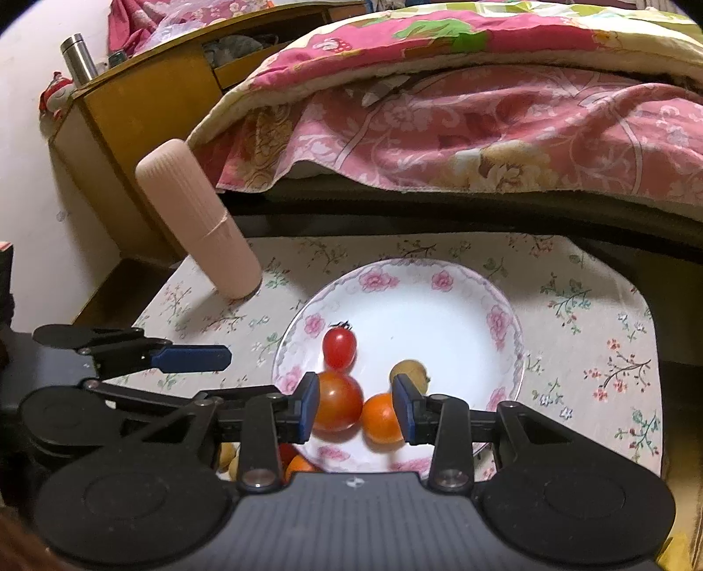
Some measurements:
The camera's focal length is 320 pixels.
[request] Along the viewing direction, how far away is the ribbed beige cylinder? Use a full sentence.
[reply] The z-distance from the camera to the ribbed beige cylinder is 28.0 centimetres.
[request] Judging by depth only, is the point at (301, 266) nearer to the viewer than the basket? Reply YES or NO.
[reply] This photo doesn't show any basket.
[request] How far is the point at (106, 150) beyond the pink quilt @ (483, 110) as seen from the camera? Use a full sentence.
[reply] The distance from the camera to the point at (106, 150) minus the distance to the pink quilt @ (483, 110) comes out to 30.1 centimetres.
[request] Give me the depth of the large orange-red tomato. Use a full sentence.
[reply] The large orange-red tomato appears at a camera distance of 20.0 centimetres.
